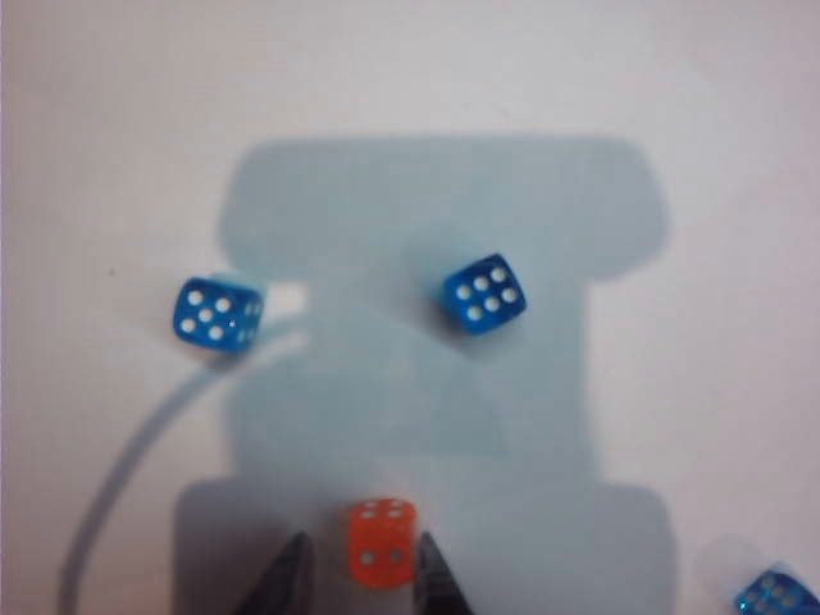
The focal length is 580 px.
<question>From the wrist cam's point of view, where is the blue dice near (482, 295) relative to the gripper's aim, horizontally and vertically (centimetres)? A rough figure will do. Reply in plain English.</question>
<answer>2 cm to the right and 3 cm up, then it's aligned.</answer>
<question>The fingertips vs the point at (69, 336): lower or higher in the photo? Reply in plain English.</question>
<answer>The fingertips are lower in the photo.</answer>
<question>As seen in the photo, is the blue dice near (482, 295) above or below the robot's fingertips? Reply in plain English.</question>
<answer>In the photo, the blue dice near (482, 295) is above the robot's fingertips.</answer>
